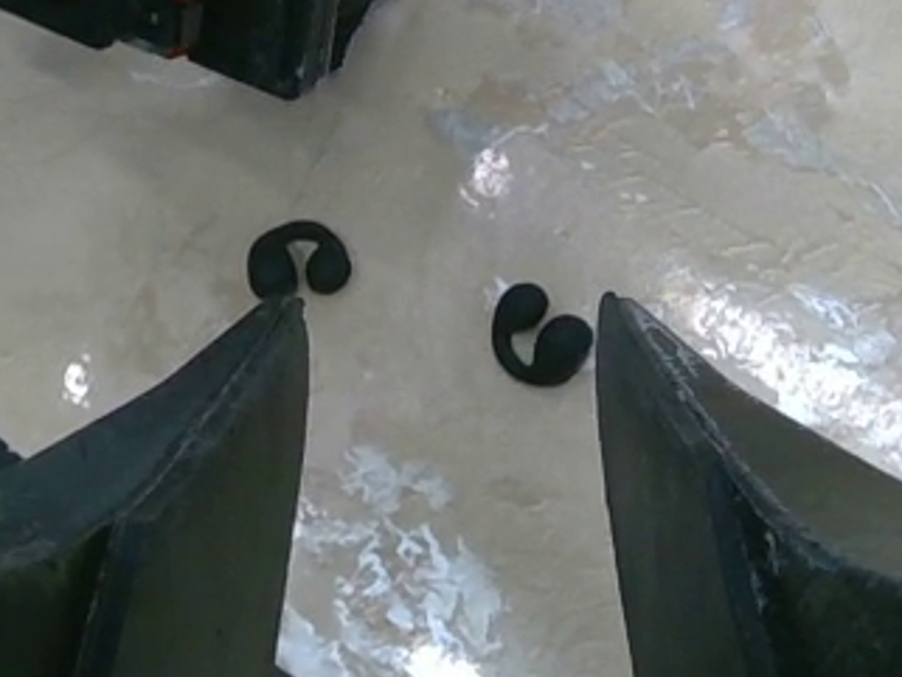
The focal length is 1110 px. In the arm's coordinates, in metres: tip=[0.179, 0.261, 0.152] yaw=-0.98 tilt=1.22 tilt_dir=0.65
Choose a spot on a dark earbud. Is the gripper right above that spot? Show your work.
Dark earbud: at (563, 341)
Where the gripper would land: (548, 437)
Gap right in the picture ≈ 0.005 m
Gap up in the picture ≈ 0.022 m
Picture right, in the arm's axes = (cos(yaw), sin(yaw)) = (cos(-0.98), sin(-0.98)) = (0.557, -0.830)
Picture up, in the arm's axes = (-sin(yaw), cos(yaw)) = (0.830, 0.557)
Move = gap right × picture right + gap up × picture up = 0.005 × (0.557, -0.830) + 0.022 × (0.830, 0.557) = (0.021, 0.008) m
Target = tip + move = (0.179, 0.261) + (0.021, 0.008) = (0.200, 0.269) m
Length of the move = √(0.021² + 0.008²) = 0.022 m
Lined up (within 0.02 m)? 0.022 ≥ 0.02, so no
